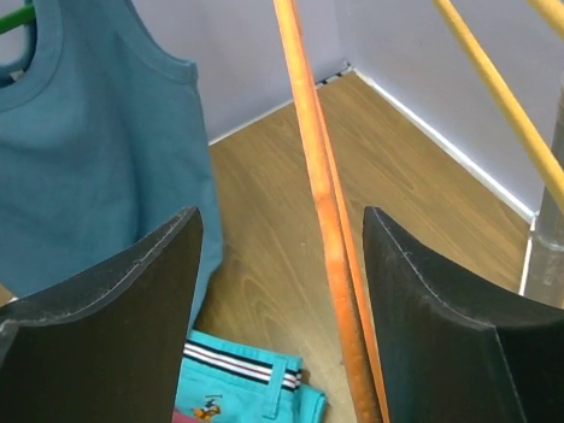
| end effector to the blue cloth @ [246, 391] axial | 36 millimeters. |
| measured fingertip distance to the turquoise garment @ [46, 170] | 388 millimeters. |
| side shift to align with the blue cloth @ [246, 391] | Left by 44 millimeters. |
